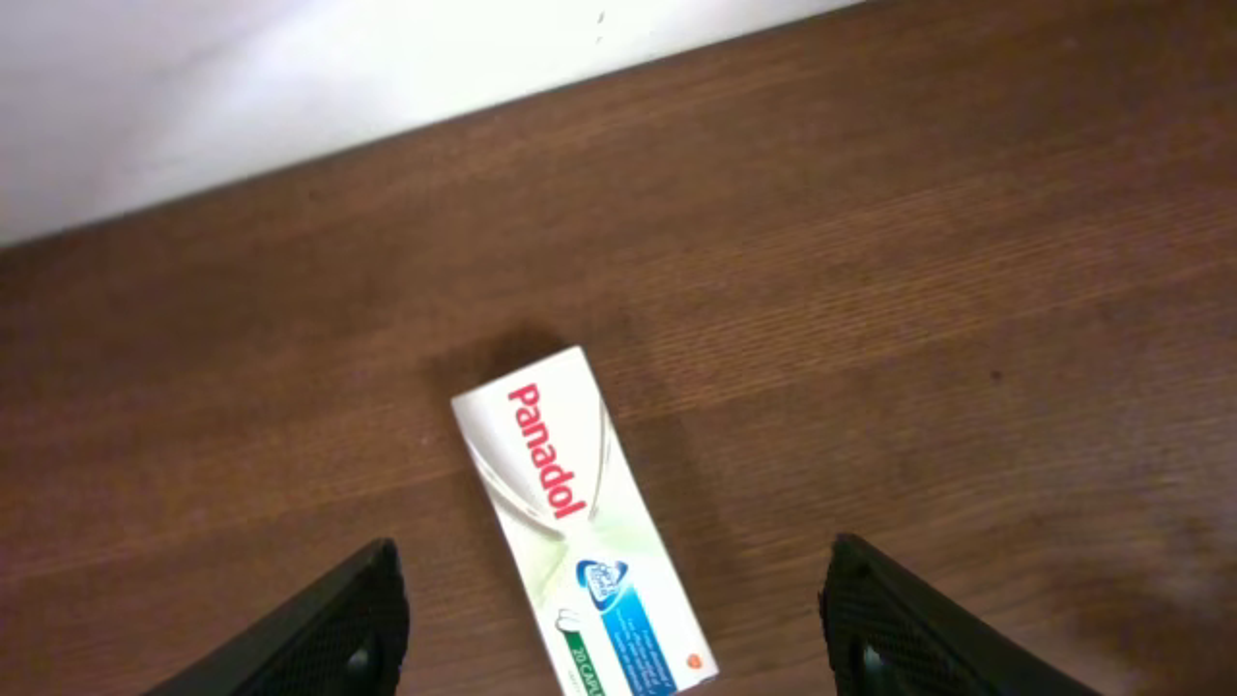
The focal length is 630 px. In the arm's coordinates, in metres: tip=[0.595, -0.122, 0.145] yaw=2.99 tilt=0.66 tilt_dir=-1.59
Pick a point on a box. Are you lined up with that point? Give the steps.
Box: pixel (604, 588)
Spot straight below the gripper: (652, 516)
Error right in the image ≈ -0.015 m
Error up in the image ≈ -0.025 m
Image right, in the arm's axes = (cos(yaw), sin(yaw)) = (cos(2.99), sin(2.99)) = (-0.989, 0.151)
Image up, in the arm's axes = (-sin(yaw), cos(yaw)) = (-0.151, -0.989)
Move = error right × image right + error up × image up = -0.015 × (-0.989, 0.151) + (-0.025) × (-0.151, -0.989) = (0.019, 0.022) m
Goal = tip + move = (0.595, -0.122) + (0.019, 0.022) = (0.614, -0.100) m
Distance to move = √(0.019² + 0.022²) = 0.029 m
Lined up (within 0.02 m)? 0.029 ≥ 0.02, so no
